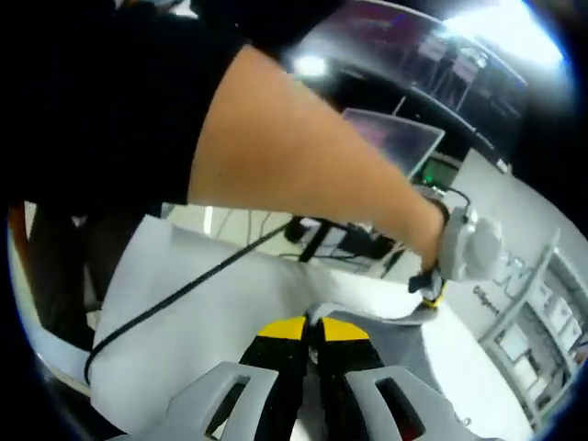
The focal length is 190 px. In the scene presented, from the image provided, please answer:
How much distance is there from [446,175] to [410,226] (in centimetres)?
366.2

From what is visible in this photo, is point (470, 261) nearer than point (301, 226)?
Yes

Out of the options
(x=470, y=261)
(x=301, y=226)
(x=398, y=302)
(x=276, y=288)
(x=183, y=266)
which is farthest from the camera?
(x=301, y=226)

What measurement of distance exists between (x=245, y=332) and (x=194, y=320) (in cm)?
5.7

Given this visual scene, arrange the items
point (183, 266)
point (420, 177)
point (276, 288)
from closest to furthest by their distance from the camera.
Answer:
point (183, 266) → point (276, 288) → point (420, 177)

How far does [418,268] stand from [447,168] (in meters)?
2.014

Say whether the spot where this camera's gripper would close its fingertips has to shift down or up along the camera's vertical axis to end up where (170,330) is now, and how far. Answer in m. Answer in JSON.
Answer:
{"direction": "down", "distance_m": 0.038}

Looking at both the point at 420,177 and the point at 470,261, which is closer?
the point at 470,261

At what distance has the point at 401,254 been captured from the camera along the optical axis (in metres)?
2.469

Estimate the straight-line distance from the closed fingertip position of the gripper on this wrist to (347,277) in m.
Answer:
0.332

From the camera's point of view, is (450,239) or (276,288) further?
(276,288)

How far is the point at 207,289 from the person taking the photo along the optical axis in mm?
199

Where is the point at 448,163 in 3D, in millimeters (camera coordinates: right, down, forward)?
(2599, -1204, 2721)

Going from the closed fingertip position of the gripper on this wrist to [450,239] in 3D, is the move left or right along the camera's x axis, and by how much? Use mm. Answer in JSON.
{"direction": "right", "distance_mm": 146}

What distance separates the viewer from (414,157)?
296 mm

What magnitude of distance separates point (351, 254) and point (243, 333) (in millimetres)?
2263

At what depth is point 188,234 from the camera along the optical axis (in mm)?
256

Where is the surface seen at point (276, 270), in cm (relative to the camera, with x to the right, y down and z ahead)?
(-5.0, 6.9, 31.5)

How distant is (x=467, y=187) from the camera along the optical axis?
1889mm

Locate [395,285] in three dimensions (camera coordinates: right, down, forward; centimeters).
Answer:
(30.3, 19.2, 59.8)

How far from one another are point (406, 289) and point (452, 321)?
0.342m

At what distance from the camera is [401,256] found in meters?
2.464

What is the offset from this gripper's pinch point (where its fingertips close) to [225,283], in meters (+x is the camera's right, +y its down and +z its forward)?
(-0.114, 0.014, 0.099)

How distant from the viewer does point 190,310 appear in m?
0.162

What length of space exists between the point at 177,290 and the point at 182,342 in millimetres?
62

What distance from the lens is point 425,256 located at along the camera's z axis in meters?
0.206

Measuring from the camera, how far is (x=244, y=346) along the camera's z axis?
0.539 ft
